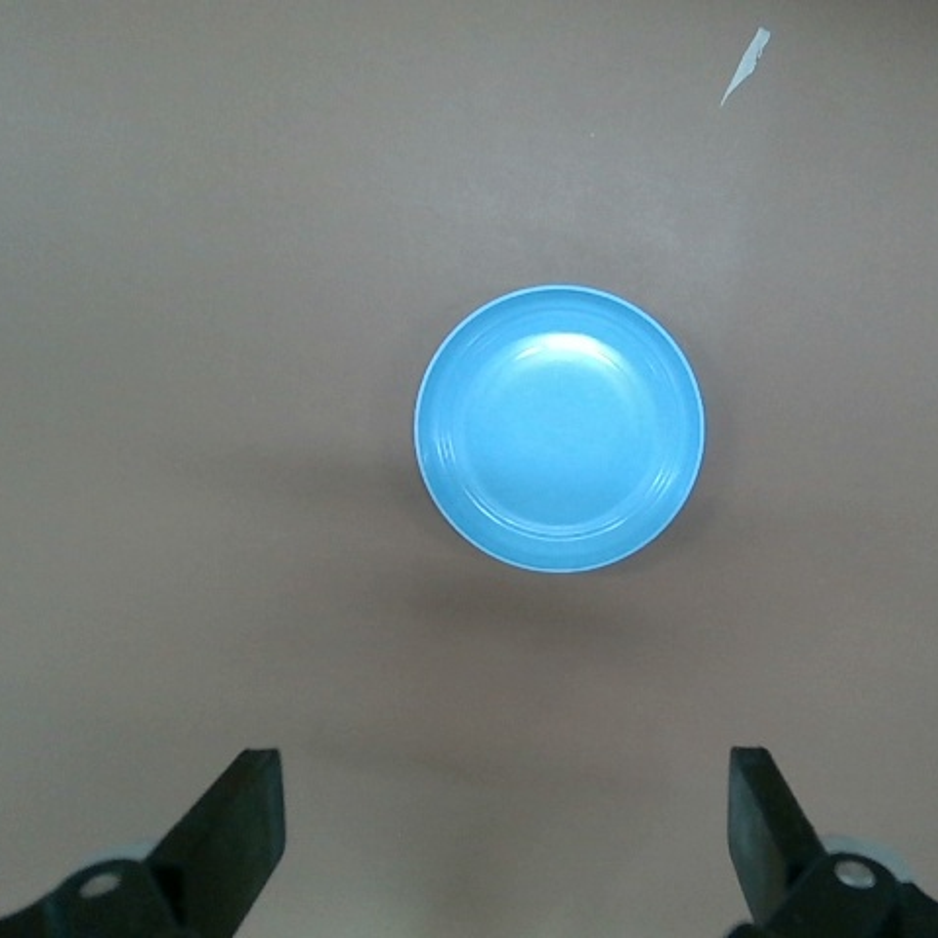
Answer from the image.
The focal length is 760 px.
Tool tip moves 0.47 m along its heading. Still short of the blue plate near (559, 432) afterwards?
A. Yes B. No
B
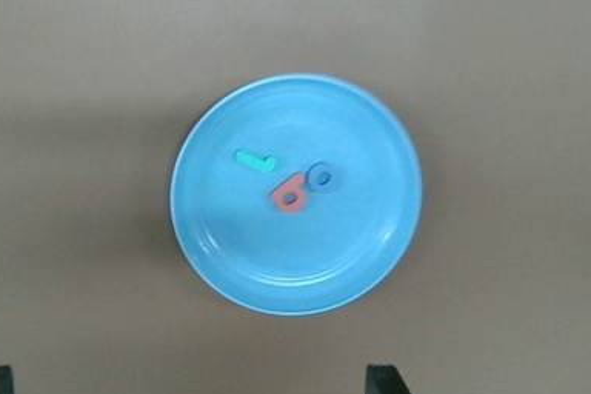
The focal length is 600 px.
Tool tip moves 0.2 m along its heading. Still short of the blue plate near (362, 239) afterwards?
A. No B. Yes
B
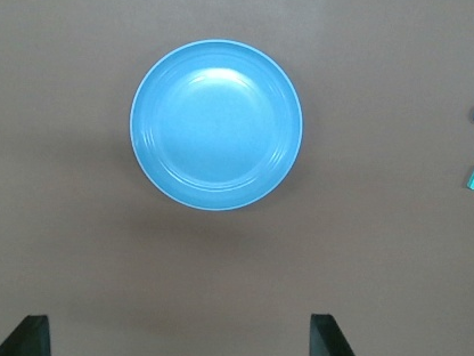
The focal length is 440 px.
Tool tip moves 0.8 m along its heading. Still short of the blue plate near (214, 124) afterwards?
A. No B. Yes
A
